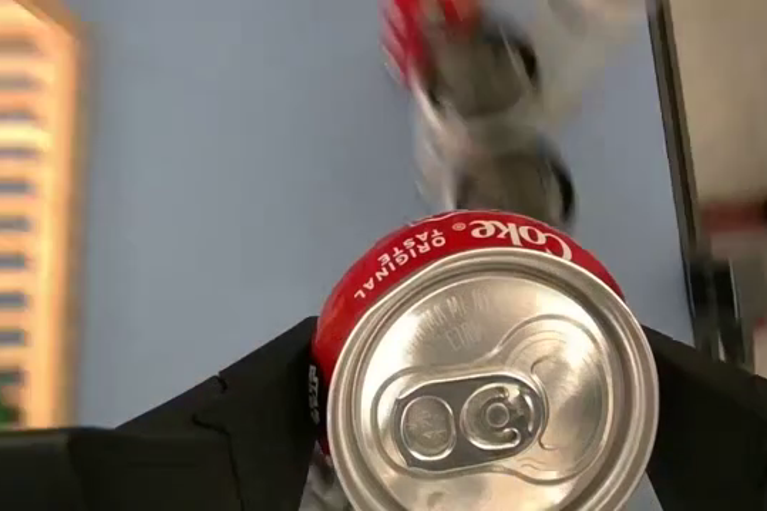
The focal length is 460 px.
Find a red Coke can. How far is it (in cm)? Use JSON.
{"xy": [485, 372], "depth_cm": 7.2}
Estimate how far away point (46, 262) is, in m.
0.313
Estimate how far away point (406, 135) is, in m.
0.358
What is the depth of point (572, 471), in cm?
7.3
